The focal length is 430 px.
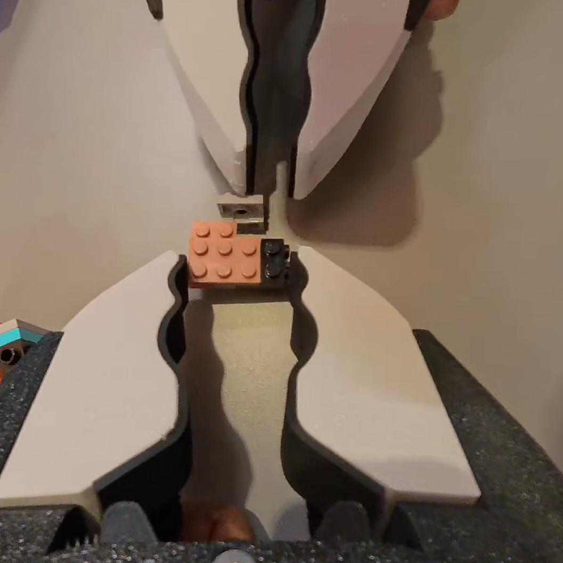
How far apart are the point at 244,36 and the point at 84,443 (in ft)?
0.353

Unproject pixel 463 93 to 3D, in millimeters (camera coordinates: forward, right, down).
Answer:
(177, 69, -74)

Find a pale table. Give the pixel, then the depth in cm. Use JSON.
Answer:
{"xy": [557, 272], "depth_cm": 15.6}

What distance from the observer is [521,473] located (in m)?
0.069

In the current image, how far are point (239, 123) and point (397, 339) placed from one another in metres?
0.078

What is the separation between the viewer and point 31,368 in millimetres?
79

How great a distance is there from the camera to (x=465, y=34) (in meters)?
0.186

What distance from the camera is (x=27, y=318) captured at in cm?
15.1

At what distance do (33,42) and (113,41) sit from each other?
0.039 m

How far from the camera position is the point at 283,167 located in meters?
0.169

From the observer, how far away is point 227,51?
0.388ft

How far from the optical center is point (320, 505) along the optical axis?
2.96 inches

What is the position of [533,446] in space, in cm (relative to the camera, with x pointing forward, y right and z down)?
(7.3, 4.0, 2.6)

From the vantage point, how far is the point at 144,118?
176mm
